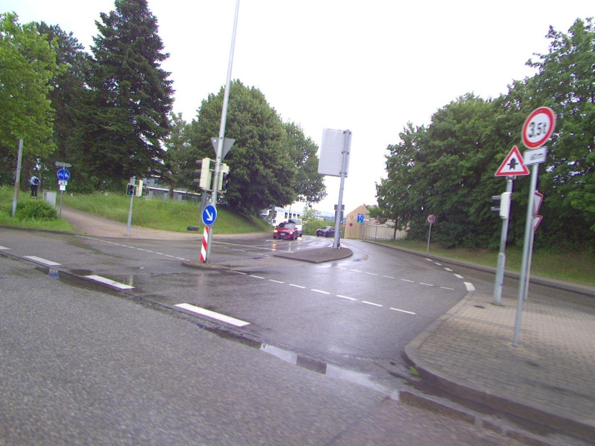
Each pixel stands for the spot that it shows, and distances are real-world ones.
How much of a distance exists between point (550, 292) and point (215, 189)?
3727 cm

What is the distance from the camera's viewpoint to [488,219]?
97.8 feet

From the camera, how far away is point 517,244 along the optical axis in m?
27.1

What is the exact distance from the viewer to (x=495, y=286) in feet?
44.3

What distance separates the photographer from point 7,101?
2260 cm

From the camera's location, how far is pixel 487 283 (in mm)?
14017

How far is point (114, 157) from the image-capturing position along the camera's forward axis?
32849 millimetres

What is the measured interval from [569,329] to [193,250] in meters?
14.1

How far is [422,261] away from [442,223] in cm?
985

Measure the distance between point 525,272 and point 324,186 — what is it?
44.6 meters

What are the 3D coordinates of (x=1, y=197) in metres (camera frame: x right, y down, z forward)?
(-16.33, -1.35, 20.98)

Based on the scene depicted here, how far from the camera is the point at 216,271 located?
34.7ft

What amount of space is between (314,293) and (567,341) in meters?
4.97

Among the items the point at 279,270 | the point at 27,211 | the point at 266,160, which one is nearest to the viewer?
the point at 279,270

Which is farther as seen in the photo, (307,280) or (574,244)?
(574,244)

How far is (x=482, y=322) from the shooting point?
6.96 metres

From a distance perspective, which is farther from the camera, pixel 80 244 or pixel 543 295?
pixel 80 244

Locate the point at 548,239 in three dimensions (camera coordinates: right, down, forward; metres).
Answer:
(17.20, 1.11, 24.48)

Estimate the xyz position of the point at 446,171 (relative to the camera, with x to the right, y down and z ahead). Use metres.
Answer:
(12.21, -4.04, 29.60)

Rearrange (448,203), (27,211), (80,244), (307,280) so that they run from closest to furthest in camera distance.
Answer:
(307,280) < (80,244) < (27,211) < (448,203)

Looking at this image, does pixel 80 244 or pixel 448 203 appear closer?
pixel 80 244

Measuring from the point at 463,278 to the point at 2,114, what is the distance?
28008 mm

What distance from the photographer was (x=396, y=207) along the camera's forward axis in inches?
1823
